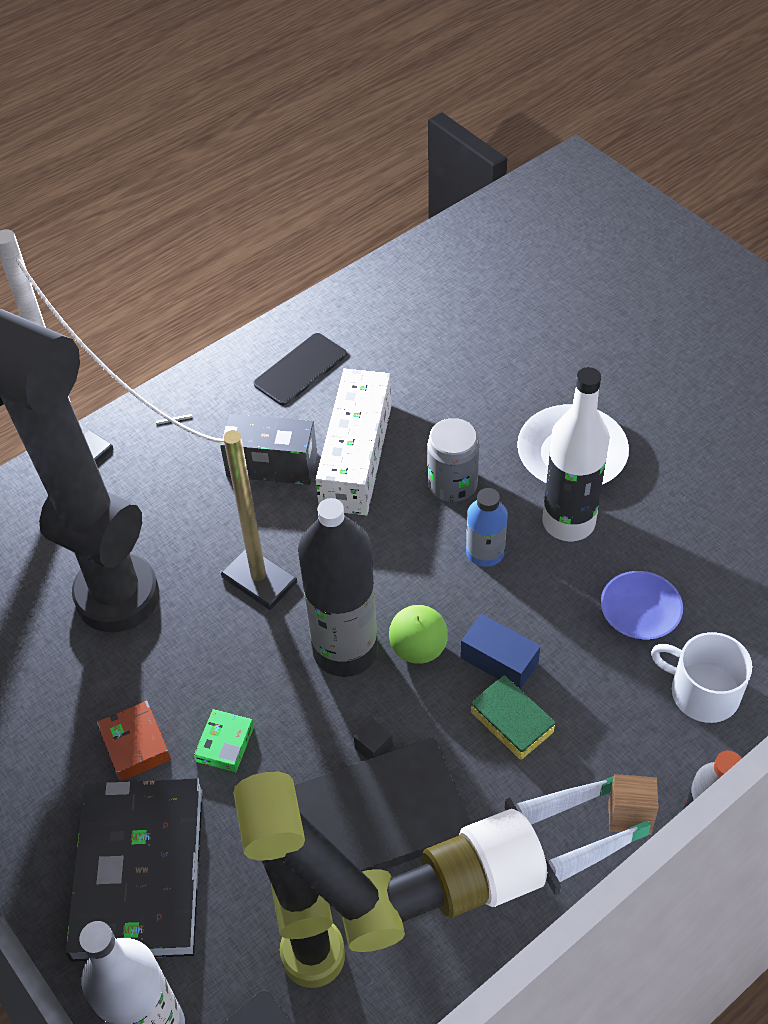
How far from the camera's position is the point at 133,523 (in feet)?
5.463

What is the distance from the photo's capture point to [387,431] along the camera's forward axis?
77.73 inches

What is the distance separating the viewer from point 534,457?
1923 millimetres

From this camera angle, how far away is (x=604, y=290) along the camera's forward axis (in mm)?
2142

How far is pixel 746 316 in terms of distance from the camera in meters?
2.097

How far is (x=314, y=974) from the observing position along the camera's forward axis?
4.775 feet

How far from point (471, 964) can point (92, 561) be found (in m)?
0.682

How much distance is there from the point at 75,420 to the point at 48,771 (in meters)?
0.468

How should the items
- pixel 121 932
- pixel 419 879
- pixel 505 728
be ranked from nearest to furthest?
1. pixel 419 879
2. pixel 121 932
3. pixel 505 728

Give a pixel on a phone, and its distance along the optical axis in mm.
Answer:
[300,368], 2047 mm

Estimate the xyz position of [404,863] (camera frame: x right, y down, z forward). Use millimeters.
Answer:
(25, 422, 1566)

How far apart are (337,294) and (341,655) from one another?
72.5cm

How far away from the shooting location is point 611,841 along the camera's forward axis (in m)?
1.311

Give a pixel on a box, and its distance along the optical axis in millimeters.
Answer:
(275, 448), 1864 millimeters

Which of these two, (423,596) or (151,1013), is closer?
(151,1013)

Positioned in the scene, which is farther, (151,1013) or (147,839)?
(147,839)

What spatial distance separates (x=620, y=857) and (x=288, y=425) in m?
0.758

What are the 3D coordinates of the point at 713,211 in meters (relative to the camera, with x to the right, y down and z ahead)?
(0.801, -0.730, 3.170)

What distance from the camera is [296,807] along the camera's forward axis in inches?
46.35
